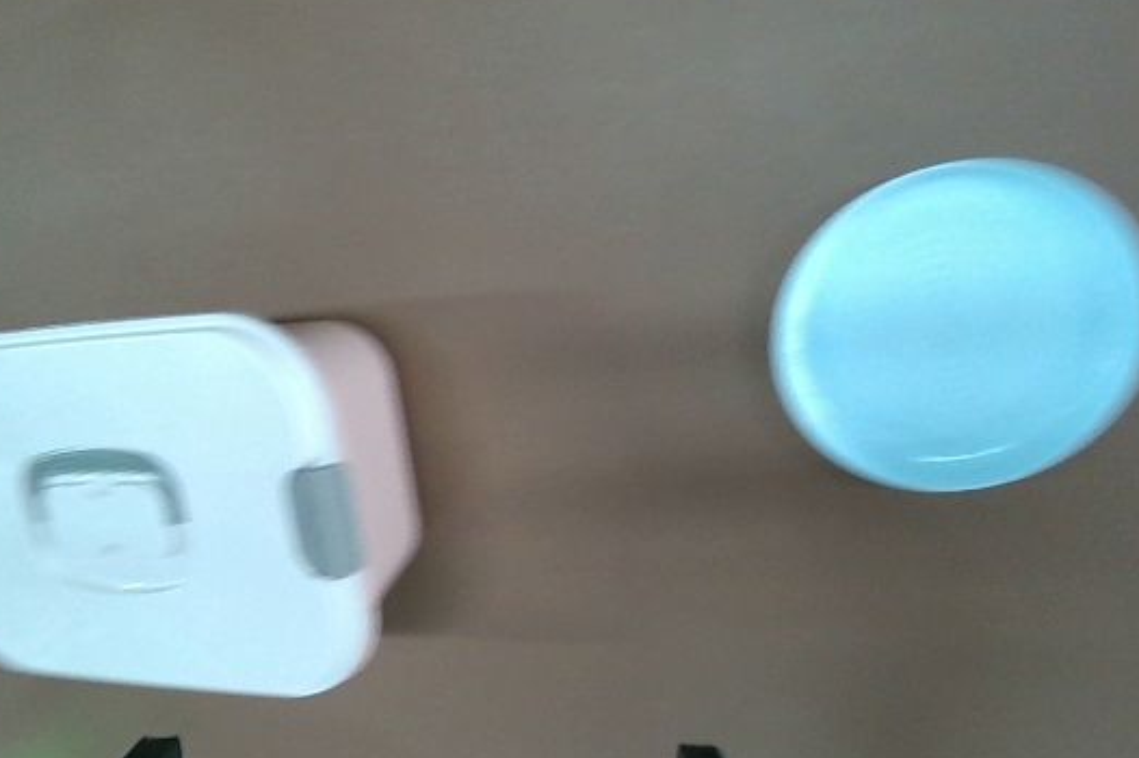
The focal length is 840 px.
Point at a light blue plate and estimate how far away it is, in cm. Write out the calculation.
Pixel: (966, 323)
Edges: (966, 161), (966, 488)
Size in the image = 488 - 161 = 327 px
Actual size ≈ 18.1 cm
Depth = focal length × actual size / size in the image = 840 × 18.1 / 327 = 46.5 cm
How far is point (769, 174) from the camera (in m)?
0.478
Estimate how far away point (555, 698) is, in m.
0.641
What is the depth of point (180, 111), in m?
0.585
